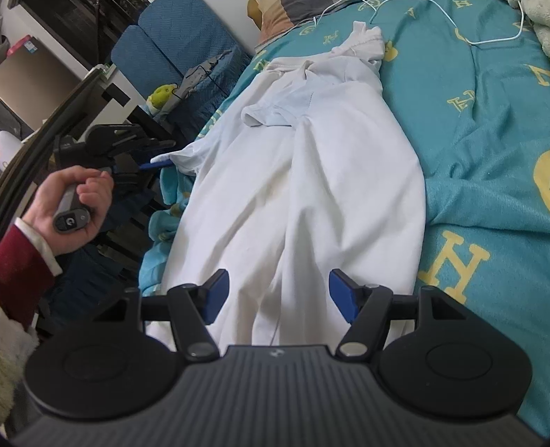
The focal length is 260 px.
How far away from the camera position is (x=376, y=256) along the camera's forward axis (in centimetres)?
16.4

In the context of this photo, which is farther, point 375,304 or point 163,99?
point 163,99

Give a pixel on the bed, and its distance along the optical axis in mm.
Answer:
[484, 143], 171 mm

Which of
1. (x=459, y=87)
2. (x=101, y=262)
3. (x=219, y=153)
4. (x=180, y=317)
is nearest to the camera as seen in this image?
(x=180, y=317)

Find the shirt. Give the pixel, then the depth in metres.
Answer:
(309,192), 0.192 metres

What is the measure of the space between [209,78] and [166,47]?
1.678 feet

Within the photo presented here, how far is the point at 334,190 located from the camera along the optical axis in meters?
0.20

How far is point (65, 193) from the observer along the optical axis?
227 millimetres

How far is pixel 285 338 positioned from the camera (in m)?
0.15

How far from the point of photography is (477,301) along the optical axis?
12.7 cm

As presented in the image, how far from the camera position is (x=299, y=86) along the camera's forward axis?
0.33 m

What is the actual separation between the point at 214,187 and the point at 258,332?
20.9 centimetres

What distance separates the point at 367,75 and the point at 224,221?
0.24 m

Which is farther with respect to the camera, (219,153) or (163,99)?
(163,99)

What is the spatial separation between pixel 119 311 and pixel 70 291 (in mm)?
1143

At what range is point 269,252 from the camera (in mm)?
209

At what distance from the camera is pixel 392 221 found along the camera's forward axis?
0.549 ft

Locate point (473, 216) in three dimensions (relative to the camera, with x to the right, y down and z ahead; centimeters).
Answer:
(14.1, -0.3, 14.5)

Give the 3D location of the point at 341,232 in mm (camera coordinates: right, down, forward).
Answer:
(46, 7, 177)
